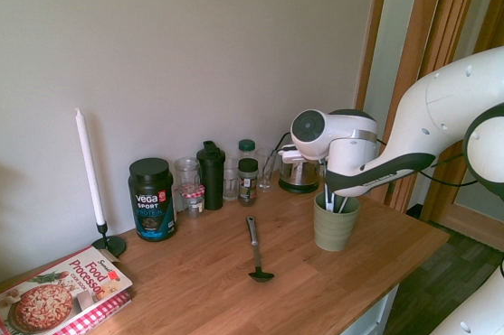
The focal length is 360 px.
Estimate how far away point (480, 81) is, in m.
0.441
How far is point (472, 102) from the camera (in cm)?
45.4
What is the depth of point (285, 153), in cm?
93.4
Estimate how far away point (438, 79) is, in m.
0.500
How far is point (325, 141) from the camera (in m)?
0.751
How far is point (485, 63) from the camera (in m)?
0.440
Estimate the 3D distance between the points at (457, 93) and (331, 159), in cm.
30.6
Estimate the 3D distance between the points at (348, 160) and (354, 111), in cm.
10.7
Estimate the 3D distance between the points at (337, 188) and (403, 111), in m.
0.221
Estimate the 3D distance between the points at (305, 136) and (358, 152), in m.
0.110
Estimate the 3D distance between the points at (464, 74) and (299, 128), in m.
0.324
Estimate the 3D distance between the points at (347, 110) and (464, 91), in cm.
30.9
